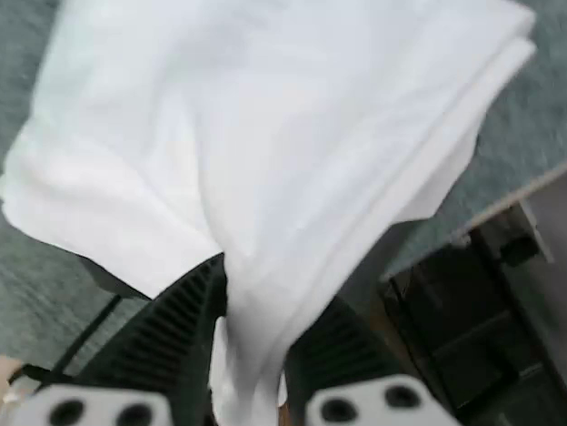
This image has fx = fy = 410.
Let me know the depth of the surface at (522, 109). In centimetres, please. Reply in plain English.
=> The range from the camera to the surface at (522, 109) is 21.6cm.
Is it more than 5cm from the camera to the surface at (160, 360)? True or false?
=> true
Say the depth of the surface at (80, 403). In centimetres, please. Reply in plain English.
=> In camera coordinates, the surface at (80, 403) has a depth of 7.4cm.
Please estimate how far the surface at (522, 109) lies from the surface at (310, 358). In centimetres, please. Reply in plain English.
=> A string stretched from the surface at (522, 109) to the surface at (310, 358) would measure 19.2cm.
